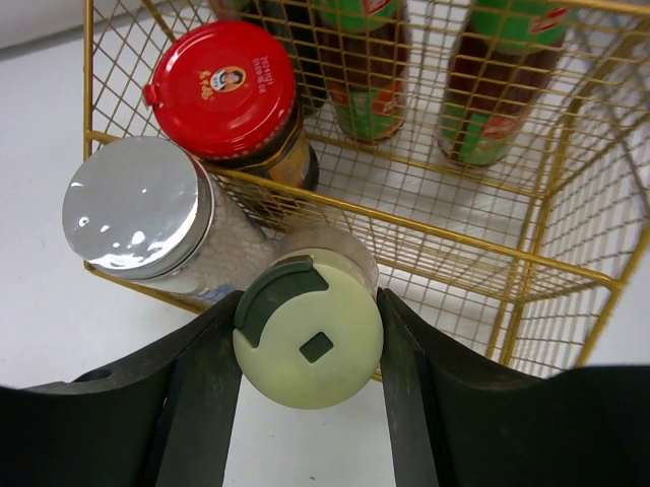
Operator: Say the depth of pixel (x=449, y=420). A rough figure will do. Reply in plain English.
Robot: That's 64 mm.
Operator: Depth order question: does pixel (x=344, y=418) come after pixel (x=466, y=25) going away from the camera? Reply YES or NO.
Robot: YES
Operator: Checking: how far is pixel (x=373, y=83) from my camera right now? A rough figure will do. Reply in plain English.
Robot: Around 217 mm.
Operator: For this image, is pixel (x=84, y=201) less than 80 mm away from the camera? Reply YES or NO.
Robot: NO
Operator: What depth does the camera see pixel (x=447, y=147) at? A rough figure will do. Reply in plain English.
Robot: Roughly 261 mm from the viewpoint.
Operator: How far from pixel (x=304, y=259) is pixel (x=84, y=201)? A rough figure will do. Reply in plain English.
Robot: My estimate is 94 mm.
